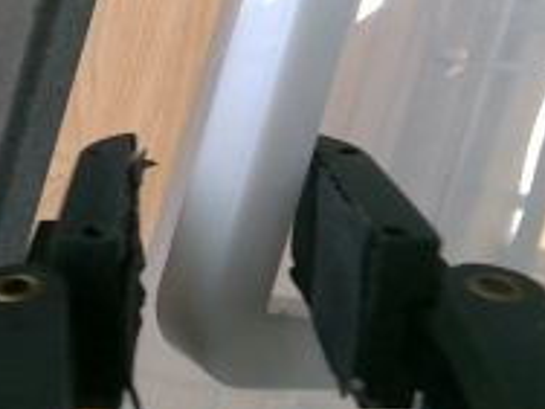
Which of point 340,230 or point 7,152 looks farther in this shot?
point 7,152

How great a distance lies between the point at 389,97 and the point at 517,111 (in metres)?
0.059

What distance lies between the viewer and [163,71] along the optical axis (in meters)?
0.421

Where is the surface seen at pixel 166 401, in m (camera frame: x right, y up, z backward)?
(-0.067, -0.122, -0.396)

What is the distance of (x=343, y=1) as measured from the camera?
0.094 m

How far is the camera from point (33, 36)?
1367 millimetres

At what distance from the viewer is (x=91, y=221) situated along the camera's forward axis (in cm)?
8.1

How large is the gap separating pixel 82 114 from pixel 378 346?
1.353ft

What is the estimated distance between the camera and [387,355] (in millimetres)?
84

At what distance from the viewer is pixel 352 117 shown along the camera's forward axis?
13.80 inches

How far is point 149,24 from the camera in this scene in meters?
0.432

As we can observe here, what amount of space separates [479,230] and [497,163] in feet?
0.107

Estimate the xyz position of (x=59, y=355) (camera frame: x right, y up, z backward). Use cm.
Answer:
(-2.1, -1.5, -6.0)

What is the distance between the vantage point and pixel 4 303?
0.066 meters

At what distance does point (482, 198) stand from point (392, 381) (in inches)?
9.90

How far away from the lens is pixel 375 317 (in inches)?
3.24

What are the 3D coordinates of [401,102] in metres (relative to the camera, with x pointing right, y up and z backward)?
(0.065, 0.053, -0.340)

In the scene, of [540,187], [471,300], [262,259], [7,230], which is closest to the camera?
[471,300]

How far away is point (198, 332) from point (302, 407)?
272mm

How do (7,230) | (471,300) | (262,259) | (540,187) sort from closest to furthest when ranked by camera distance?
(471,300), (262,259), (540,187), (7,230)

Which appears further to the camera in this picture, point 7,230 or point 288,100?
point 7,230

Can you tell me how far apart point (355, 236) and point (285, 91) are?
23mm

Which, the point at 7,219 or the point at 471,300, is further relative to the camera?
the point at 7,219
